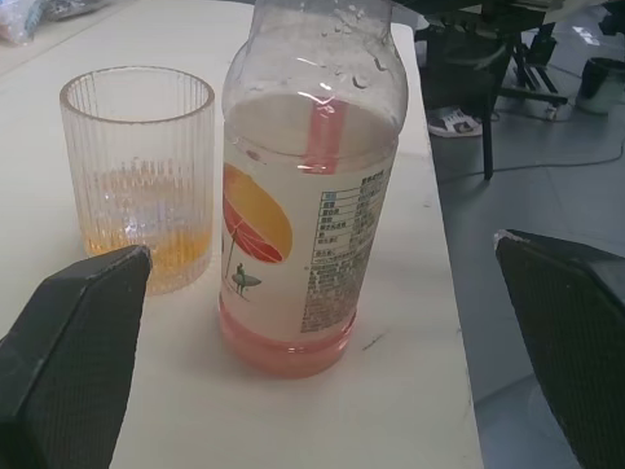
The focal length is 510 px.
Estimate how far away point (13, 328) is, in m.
0.07
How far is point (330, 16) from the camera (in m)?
0.16
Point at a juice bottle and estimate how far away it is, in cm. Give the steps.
Pixel: (304, 209)
Edge pixels: (224, 135), (388, 177)
Span in pixels = sqrt((388 - 224)**2 + (177 - 135)**2) = 169 px
Actual span ~ 6.1 cm
Depth = focal length * actual span / span in pixels = 510 * 6.1 / 169 = 18.4 cm
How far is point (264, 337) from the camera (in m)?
0.21
